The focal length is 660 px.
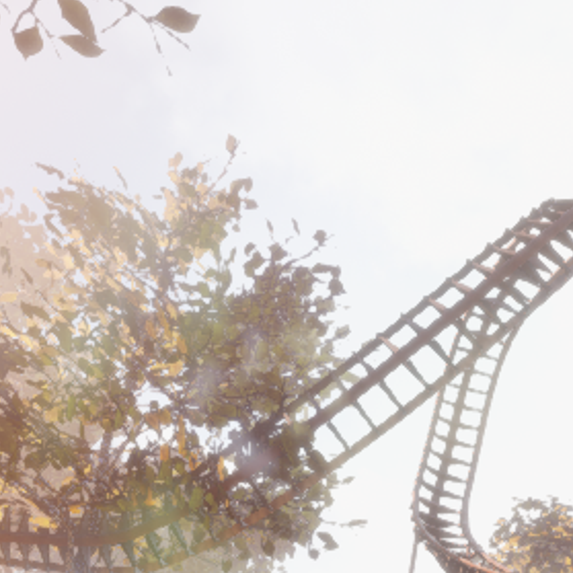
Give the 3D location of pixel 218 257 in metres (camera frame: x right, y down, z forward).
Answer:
(-2.34, -0.75, 22.75)

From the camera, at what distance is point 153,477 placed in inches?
651

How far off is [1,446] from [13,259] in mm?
52347

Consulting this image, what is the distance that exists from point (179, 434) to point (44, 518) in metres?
5.64

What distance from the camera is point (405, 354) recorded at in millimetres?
17520

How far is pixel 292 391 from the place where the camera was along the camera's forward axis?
959 inches

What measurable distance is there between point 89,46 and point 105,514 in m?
15.7

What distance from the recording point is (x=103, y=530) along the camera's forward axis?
19.0m

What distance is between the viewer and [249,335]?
18581 mm

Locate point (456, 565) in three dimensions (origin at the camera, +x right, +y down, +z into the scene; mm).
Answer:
(5902, 9805, 21612)

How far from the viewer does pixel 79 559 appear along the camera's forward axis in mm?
19267

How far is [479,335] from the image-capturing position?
29.4 meters

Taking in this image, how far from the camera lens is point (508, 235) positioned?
800 inches

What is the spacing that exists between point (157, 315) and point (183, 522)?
30.4ft

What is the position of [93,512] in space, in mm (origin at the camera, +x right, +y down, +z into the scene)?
(-6324, 7465, 20408)

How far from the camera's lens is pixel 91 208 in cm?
1926

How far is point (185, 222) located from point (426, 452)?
49.1ft
